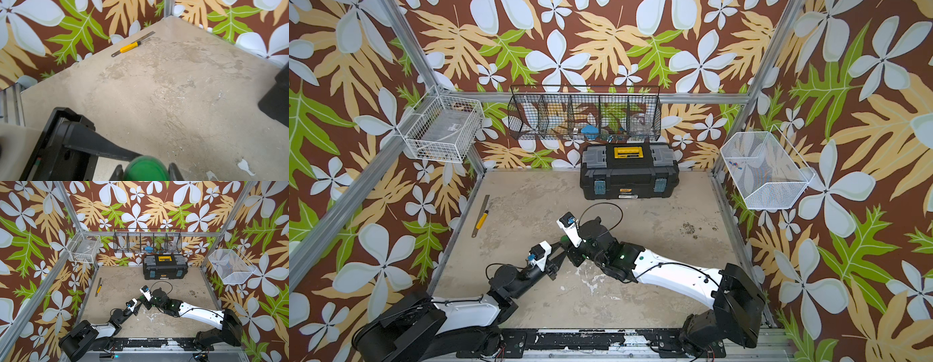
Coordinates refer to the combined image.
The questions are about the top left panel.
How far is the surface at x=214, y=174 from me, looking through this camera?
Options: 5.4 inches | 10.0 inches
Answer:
10.0 inches
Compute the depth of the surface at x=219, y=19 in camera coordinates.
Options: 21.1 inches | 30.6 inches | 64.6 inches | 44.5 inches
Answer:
21.1 inches
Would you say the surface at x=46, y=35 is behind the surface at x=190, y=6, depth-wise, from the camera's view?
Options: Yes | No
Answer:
No
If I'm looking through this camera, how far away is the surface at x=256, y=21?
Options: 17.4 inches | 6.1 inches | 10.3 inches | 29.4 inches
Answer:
17.4 inches
